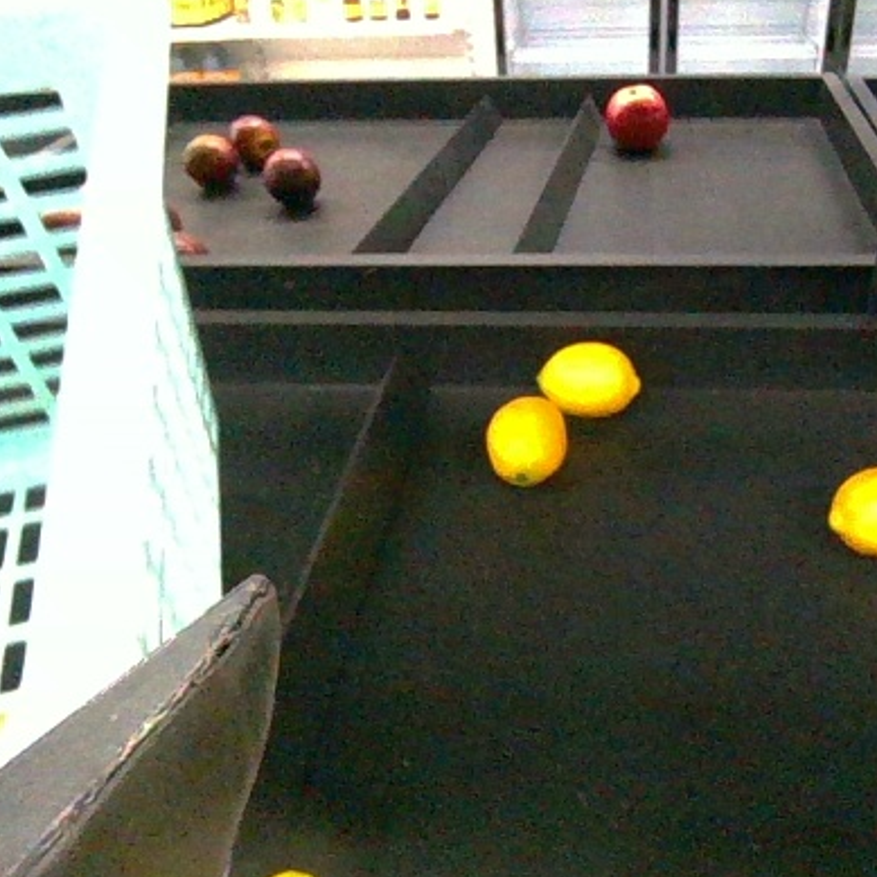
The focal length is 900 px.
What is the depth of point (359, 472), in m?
0.697
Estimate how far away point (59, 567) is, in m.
0.185
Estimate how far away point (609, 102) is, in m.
1.534
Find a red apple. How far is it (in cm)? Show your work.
Location: (636, 116)
Edge pixels: (638, 84), (638, 154)
Span in pixels = 154 - 84 = 70 px
Real span: about 10.6 cm
Distance = focal length * real span / span in pixels = 900 * 10.6 / 70 = 136.3 cm
